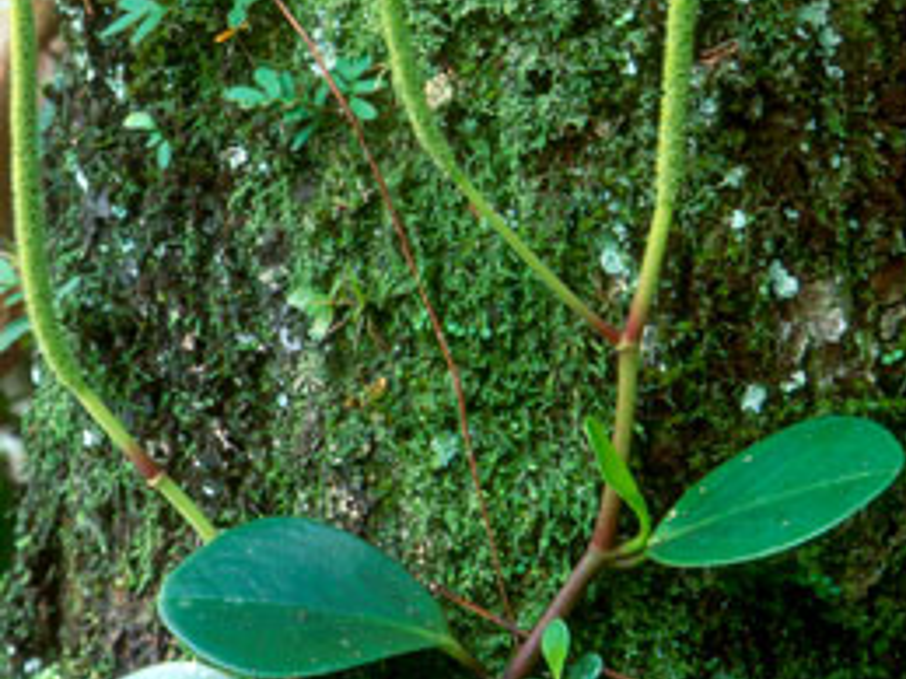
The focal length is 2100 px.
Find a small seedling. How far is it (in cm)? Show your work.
Position in the image: (306, 96)
Endpoints: (232, 99), (376, 89)
Apparent size = sqrt((376 - 232)^2 + (99 - 89)^2) = 144 px
Actual size: about 3.4 cm
Distance = focal length * actual size / apparent size = 2100 * 3.4 / 144 = 49.6 cm
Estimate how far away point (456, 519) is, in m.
0.473
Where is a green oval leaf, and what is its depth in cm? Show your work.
Position in the image: (299, 603)
Endpoints: (162, 593), (442, 614)
Apparent size = sqrt((442 - 162)^2 + (614 - 593)^2) = 281 px
Actual size: about 5.7 cm
Distance = focal length * actual size / apparent size = 2100 * 5.7 / 281 = 42.6 cm
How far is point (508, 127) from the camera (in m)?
0.479
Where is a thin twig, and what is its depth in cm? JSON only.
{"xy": [393, 222], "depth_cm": 48.5}
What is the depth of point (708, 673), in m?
0.457
